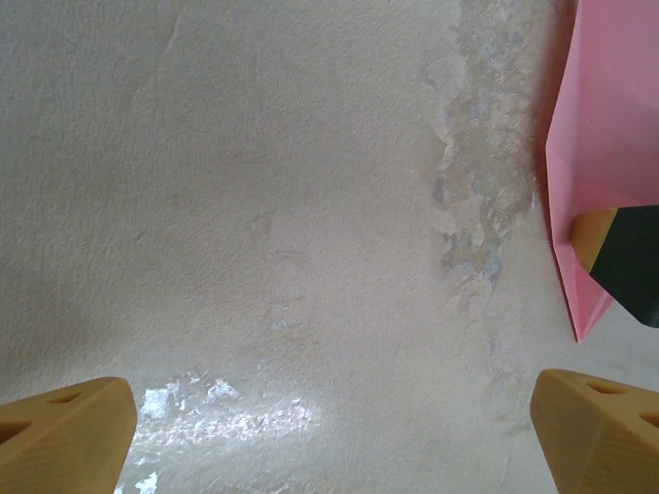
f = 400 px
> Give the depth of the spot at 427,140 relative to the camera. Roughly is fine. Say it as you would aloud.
seventeen centimetres
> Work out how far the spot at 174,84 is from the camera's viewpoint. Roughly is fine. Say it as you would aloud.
eleven centimetres
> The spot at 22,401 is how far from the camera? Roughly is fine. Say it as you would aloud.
eight centimetres
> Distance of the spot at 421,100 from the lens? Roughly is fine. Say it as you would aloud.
sixteen centimetres
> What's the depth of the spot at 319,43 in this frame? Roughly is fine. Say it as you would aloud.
fourteen centimetres
